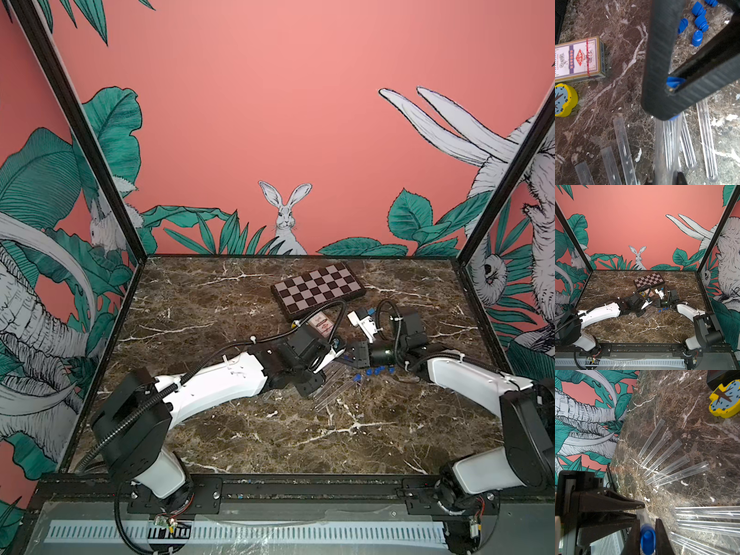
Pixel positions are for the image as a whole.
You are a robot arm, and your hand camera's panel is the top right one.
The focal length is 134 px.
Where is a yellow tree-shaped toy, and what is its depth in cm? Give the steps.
Location: (558, 100)
Edge pixels: (558, 84), (559, 116)
Apparent span = √((559 − 558)² + (116 − 84)²) = 32 px
Physical span ≈ 4.8 cm
Distance from the camera = focal length × physical span ÷ apparent span = 134 × 4.8 ÷ 32 = 20.1 cm
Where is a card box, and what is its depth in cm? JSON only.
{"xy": [576, 59], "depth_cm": 21.1}
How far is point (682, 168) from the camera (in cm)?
18.8
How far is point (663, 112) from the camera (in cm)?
6.2
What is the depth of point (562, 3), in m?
0.242
